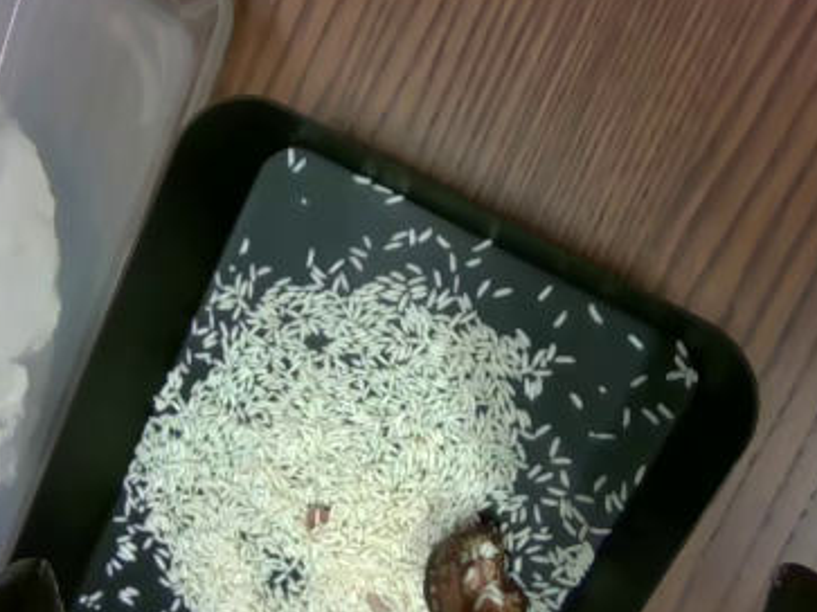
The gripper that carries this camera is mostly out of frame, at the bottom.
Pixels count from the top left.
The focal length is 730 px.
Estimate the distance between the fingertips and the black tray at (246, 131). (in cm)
18.4cm.
